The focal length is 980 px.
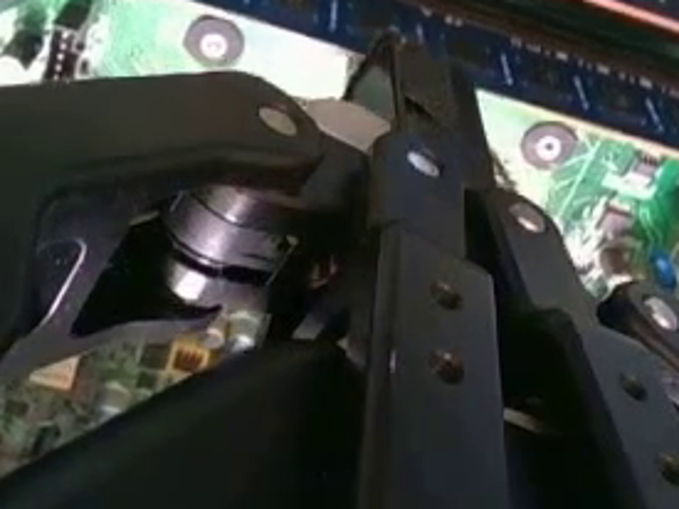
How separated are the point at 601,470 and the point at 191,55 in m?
0.142

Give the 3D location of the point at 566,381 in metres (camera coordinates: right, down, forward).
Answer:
(0.021, 0.012, 0.092)

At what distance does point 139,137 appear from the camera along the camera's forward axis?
0.307 feet

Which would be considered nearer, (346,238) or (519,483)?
(519,483)

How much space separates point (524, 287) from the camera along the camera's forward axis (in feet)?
0.346

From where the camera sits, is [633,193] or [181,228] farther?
[633,193]

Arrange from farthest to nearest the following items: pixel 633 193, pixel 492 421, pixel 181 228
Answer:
pixel 633 193 → pixel 181 228 → pixel 492 421

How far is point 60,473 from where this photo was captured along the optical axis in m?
0.067

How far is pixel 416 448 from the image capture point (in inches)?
2.86

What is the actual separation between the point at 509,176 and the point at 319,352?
0.445 feet

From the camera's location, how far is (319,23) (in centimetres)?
16.8

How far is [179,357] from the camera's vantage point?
0.813ft

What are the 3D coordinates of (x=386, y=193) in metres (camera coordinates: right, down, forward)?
(0.005, -0.007, 0.107)

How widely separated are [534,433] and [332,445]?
2.2 centimetres

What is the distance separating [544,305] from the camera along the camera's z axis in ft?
0.338

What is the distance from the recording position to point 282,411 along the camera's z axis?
0.265 feet

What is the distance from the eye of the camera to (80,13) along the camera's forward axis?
194mm

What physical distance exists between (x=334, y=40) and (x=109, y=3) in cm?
5.3

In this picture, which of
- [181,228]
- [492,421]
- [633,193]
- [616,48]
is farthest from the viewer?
[633,193]

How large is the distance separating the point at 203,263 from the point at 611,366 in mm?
44

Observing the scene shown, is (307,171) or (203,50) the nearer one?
(307,171)

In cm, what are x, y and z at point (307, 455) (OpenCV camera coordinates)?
(-0.2, 1.5, 7.8)

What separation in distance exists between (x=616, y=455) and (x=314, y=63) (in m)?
0.132
